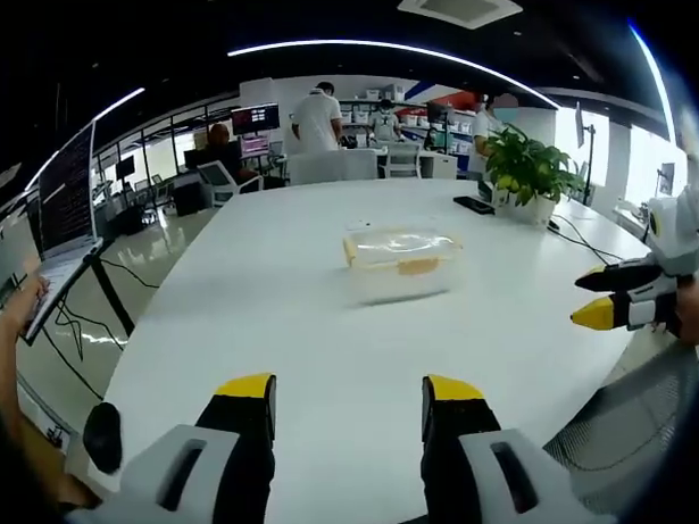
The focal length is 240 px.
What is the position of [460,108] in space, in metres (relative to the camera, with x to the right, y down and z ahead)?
(2.848, -3.955, 4.763)

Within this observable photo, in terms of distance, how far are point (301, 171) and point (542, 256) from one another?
1.061 m

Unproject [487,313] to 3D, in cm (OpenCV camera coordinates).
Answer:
(20.8, 7.6, 31.5)

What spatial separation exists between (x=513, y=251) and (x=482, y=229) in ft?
0.443

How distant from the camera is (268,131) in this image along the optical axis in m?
2.826

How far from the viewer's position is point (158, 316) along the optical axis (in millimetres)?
318

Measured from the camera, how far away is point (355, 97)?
15.572ft

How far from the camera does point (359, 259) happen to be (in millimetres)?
323

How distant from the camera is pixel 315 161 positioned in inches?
43.77

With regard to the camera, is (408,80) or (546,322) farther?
(408,80)

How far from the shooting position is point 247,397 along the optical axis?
76 mm

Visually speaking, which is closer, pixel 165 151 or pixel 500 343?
pixel 500 343

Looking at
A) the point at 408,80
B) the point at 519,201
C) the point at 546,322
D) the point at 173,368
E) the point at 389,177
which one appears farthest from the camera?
the point at 408,80

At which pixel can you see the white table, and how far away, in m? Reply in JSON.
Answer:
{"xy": [275, 326], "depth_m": 0.311}

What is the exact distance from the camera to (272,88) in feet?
14.059

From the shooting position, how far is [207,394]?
0.210m

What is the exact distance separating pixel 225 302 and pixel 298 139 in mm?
2407

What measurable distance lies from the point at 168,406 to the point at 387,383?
0.263 m
